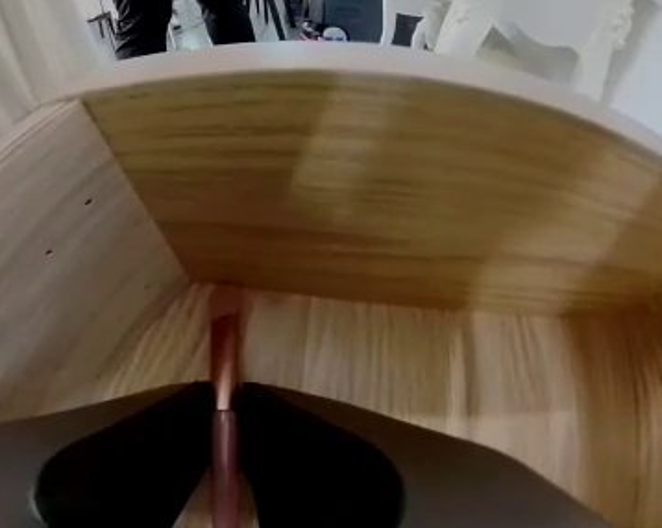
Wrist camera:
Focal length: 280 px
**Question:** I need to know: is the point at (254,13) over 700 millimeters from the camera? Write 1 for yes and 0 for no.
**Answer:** 1

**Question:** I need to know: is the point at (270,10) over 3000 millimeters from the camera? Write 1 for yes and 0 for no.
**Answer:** 0

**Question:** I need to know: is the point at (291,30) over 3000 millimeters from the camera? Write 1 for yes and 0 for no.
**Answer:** 0

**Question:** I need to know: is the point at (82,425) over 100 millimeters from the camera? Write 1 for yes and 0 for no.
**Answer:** 0

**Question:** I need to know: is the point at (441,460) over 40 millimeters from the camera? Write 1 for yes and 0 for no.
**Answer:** 1

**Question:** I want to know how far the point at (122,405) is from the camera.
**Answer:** 7.2 centimeters

